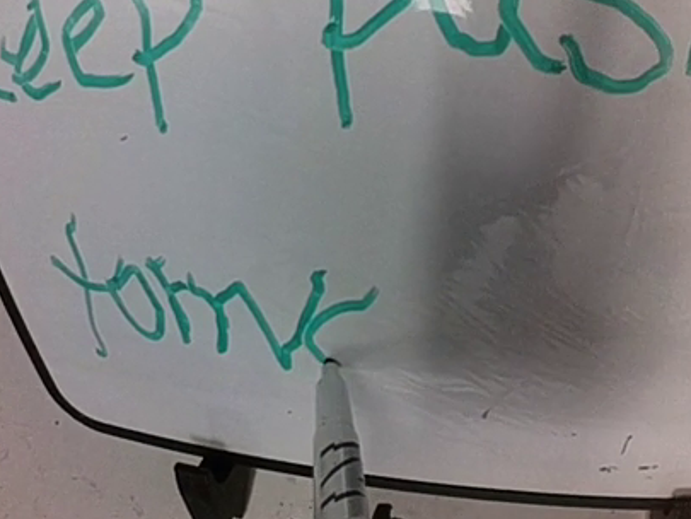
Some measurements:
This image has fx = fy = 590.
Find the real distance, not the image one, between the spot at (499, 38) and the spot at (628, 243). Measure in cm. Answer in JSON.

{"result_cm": 5.0}

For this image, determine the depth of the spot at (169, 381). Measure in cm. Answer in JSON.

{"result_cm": 17.5}

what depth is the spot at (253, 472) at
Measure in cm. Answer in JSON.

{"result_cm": 20.8}

